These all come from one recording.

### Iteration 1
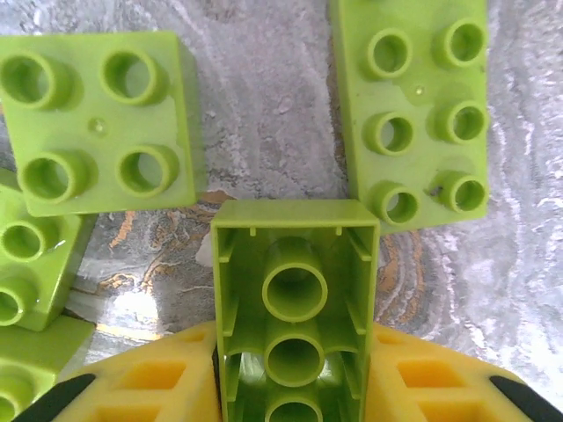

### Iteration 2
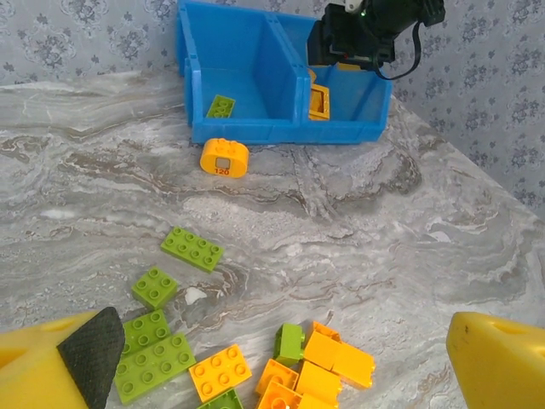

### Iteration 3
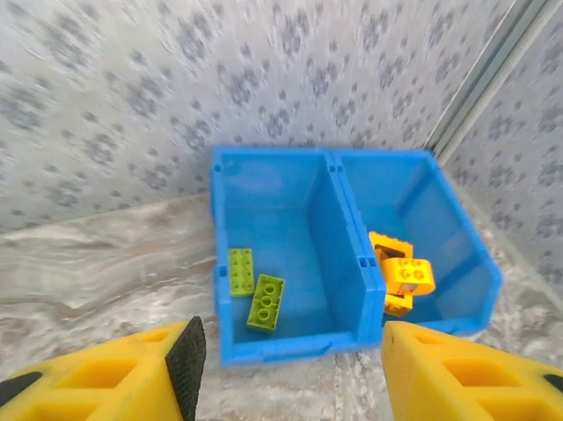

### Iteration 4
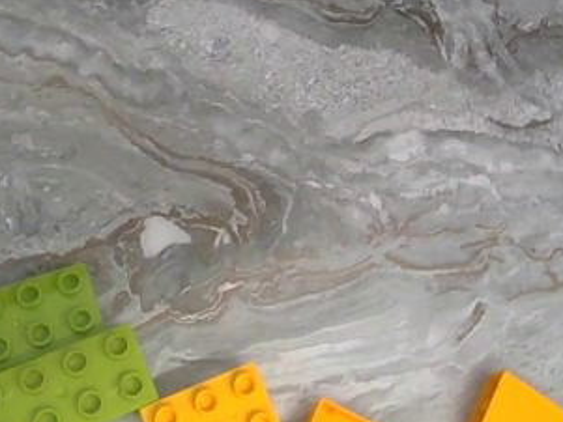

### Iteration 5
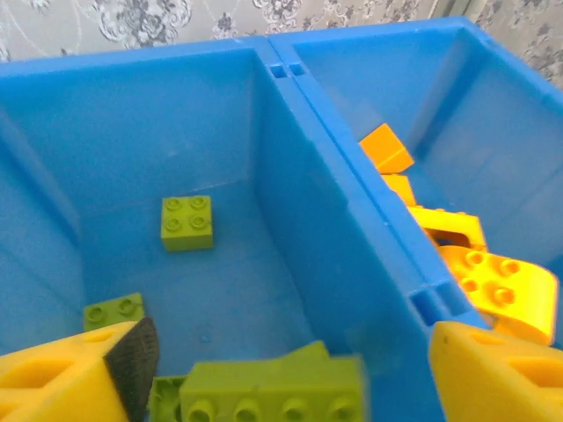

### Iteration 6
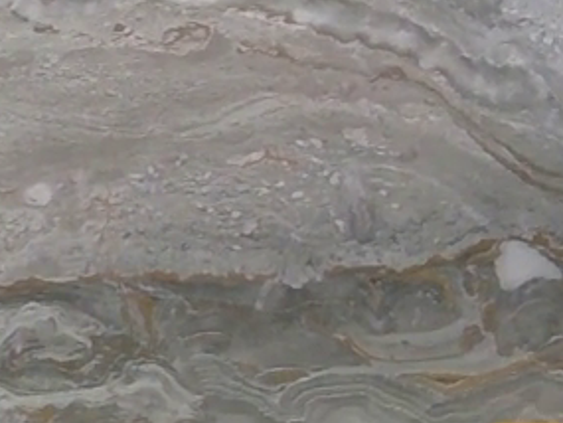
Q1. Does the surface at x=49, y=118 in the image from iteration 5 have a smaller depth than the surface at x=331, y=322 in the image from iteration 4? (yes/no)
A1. yes

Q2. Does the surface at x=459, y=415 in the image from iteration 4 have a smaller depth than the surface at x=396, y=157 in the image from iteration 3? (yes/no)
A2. yes

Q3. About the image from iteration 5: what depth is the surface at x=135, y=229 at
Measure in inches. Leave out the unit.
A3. 9.4

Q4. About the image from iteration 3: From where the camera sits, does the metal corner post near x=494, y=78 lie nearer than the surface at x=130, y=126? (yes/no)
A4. no

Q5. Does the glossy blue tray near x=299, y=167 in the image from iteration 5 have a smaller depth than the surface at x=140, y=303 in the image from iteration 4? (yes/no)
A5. yes

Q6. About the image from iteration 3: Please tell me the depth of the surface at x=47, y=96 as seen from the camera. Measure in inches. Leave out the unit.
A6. 13.3

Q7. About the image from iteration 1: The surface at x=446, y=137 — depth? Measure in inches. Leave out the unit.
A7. 3.0

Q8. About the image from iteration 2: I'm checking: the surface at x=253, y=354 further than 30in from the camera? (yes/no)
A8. no

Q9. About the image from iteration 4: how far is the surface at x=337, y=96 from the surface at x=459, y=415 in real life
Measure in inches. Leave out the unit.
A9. 6.4

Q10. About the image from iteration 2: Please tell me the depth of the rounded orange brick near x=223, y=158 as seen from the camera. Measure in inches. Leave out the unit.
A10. 17.3

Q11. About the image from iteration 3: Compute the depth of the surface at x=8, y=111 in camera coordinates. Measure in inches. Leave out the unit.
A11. 13.2

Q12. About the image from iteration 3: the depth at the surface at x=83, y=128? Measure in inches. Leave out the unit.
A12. 15.0

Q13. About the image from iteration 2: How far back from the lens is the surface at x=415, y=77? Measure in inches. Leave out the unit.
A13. 30.2

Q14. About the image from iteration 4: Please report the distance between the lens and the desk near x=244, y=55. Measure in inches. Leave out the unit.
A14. 14.8

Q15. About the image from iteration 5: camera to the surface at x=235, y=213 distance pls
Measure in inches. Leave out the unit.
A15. 10.1

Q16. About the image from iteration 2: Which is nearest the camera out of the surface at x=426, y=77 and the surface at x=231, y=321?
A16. surface at x=231, y=321

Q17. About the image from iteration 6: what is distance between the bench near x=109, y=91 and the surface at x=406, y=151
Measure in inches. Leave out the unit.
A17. 4.8

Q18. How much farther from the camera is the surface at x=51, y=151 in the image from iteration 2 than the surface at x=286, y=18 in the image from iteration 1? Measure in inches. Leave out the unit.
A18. 13.5

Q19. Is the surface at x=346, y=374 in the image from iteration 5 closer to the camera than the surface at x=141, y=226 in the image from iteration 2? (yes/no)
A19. yes

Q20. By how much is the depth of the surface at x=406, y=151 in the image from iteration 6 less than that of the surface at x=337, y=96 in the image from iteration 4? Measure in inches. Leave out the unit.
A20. 2.7

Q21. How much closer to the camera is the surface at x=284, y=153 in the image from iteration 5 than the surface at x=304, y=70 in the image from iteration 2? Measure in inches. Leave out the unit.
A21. 11.5

